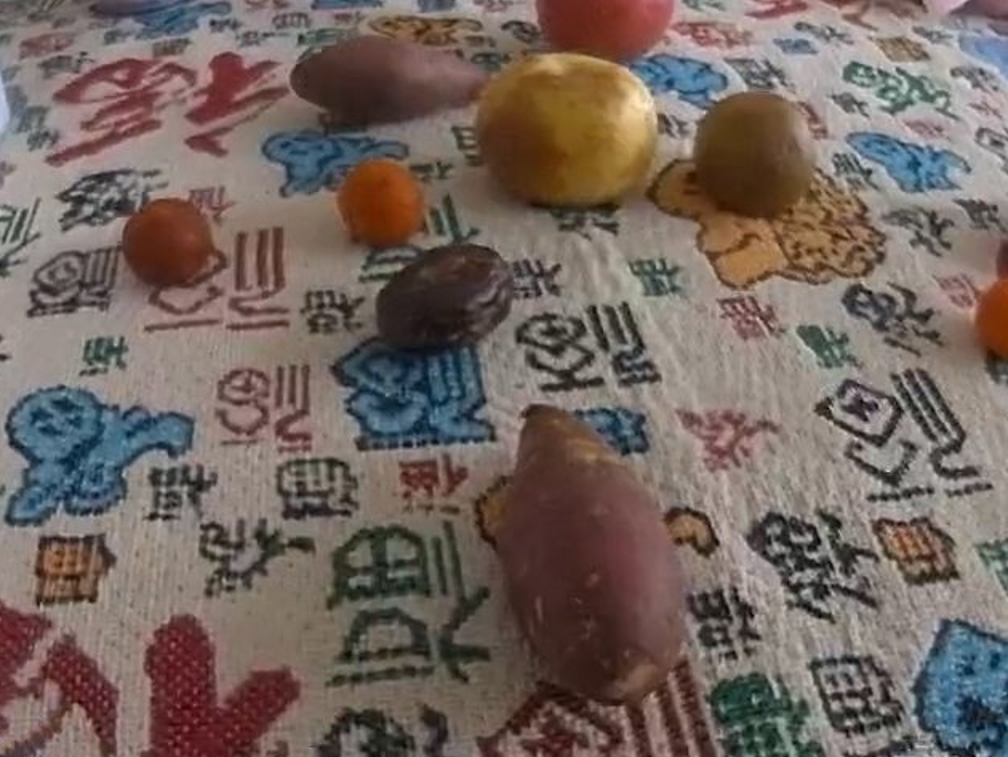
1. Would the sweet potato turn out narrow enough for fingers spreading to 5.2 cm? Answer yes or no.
Yes.
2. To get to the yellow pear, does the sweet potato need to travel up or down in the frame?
Up.
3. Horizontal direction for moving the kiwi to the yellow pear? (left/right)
Left.
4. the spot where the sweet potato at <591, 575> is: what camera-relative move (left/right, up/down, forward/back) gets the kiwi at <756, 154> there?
Left by 8.5 cm / down by 13.8 cm / back by 13.5 cm.
